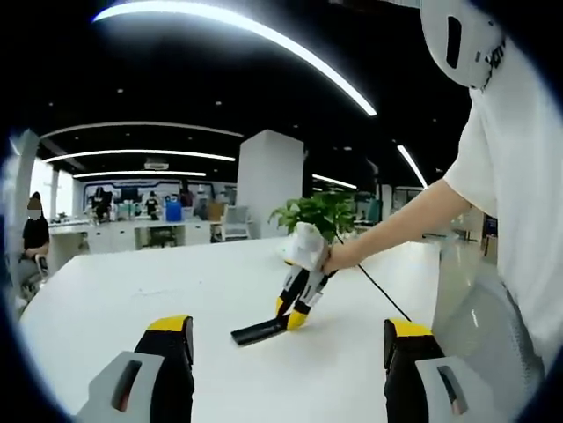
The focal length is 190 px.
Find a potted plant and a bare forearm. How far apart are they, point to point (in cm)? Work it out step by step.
Potted plant: at (321, 216), depth ≈ 74.7 cm
Bare forearm: at (405, 225), depth ≈ 27.9 cm
Offset across the image ≈ 8.5 cm
Depth offset = 74.7 - 27.9 = 46.8 cm
Distance = sqrt(offset across the image^2 + depth offset^2) = sqrt(8.5^2 + 46.8^2) = 47.6 cm
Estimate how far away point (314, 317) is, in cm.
38.1
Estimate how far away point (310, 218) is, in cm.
77.1
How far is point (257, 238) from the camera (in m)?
3.028
